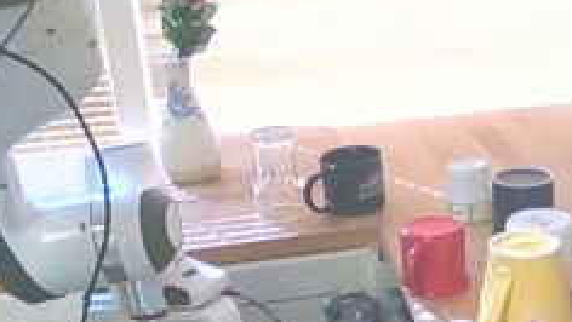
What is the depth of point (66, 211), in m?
0.923
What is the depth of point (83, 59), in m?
0.770
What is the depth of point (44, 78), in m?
0.759
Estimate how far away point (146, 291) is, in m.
1.026
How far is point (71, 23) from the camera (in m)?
0.761
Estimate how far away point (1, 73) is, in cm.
75.2
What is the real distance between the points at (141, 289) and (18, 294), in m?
0.135
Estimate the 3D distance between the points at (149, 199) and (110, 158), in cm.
8.4
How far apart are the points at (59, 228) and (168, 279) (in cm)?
14.4
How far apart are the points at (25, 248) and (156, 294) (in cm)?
15.8
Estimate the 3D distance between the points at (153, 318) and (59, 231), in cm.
17.4
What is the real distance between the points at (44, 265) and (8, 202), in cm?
7.3
